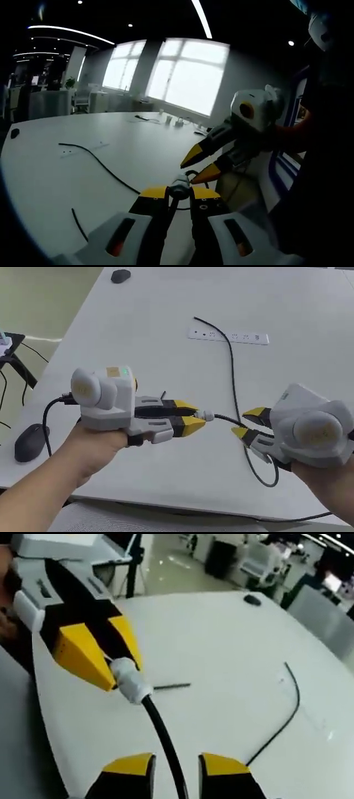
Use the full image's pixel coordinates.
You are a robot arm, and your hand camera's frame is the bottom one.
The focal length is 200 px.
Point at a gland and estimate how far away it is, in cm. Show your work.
Position in the image: (127, 680)
Edges: (117, 688), (139, 673)
Size in pixels = √((139 - 117)² + (688 - 673)²) = 27 px
Physical size ≈ 1.6 cm
Depth = focal length × physical size / size in pixels = 200 × 1.6 / 27 = 11.9 cm
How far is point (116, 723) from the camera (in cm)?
34.1
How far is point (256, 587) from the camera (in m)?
2.87
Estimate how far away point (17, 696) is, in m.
0.29
